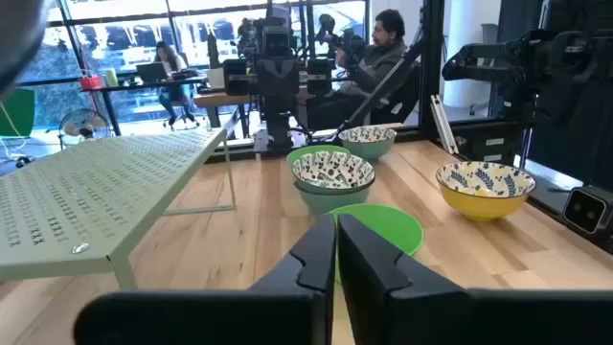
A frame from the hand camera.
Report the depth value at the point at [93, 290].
Approx. 1.2 feet
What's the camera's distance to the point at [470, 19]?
Approx. 11.1 feet
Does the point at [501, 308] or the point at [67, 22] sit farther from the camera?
The point at [67, 22]
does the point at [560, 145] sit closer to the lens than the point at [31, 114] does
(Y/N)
Y
